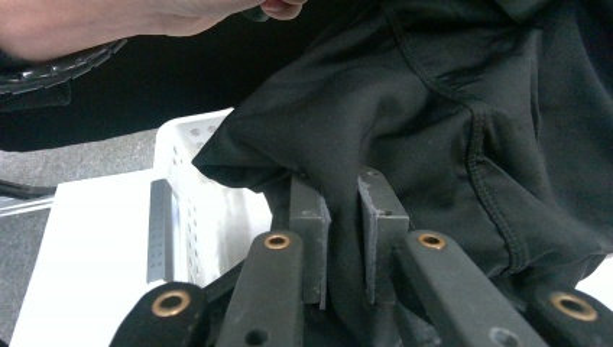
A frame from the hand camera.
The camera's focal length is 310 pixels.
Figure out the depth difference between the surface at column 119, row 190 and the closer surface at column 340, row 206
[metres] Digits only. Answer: 0.234
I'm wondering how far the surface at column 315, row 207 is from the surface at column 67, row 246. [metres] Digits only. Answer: 0.300
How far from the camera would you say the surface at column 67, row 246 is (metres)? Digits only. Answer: 0.282
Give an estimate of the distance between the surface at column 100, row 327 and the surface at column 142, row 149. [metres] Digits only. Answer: 1.182
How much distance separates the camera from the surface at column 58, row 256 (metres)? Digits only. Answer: 0.276
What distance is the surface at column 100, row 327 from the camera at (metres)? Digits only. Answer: 0.238
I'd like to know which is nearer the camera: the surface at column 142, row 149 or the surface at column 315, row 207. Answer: surface at column 315, row 207
